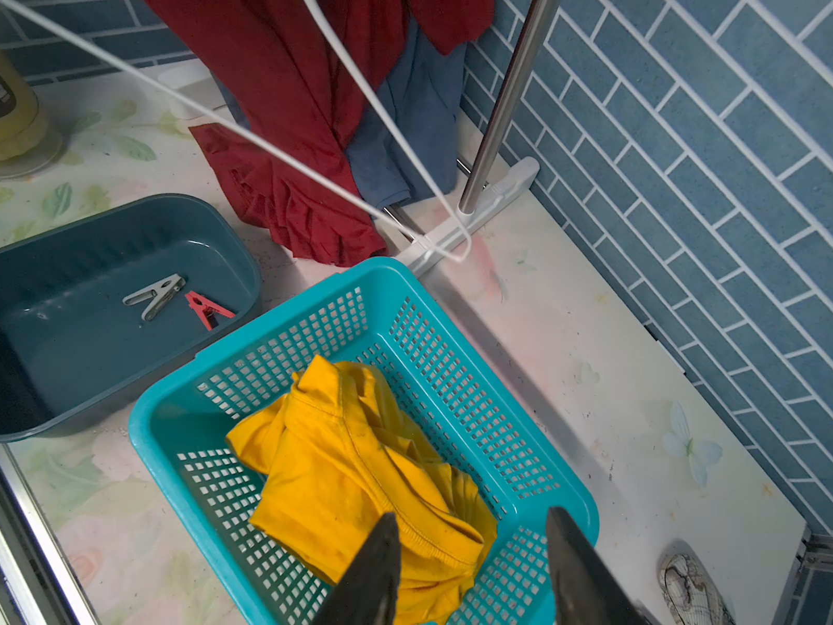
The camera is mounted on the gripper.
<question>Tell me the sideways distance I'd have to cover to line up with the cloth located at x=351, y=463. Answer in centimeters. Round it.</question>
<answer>Roughly 10 cm left.</answer>
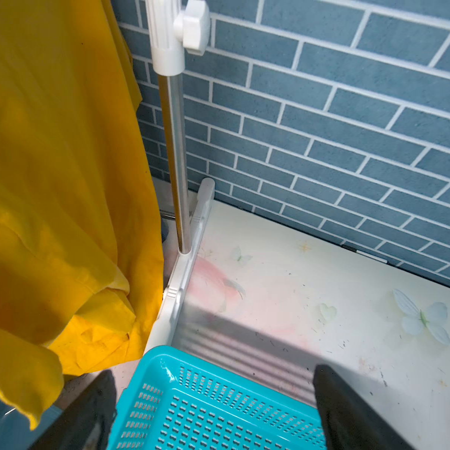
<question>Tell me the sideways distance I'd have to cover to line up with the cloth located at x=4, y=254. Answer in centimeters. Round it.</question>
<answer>Roughly 13 cm left.</answer>
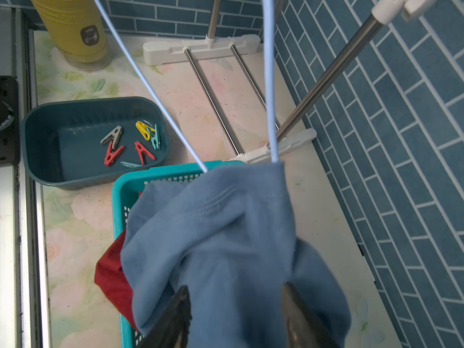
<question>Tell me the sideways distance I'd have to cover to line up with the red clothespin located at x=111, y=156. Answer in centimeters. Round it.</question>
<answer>Roughly 27 cm left.</answer>
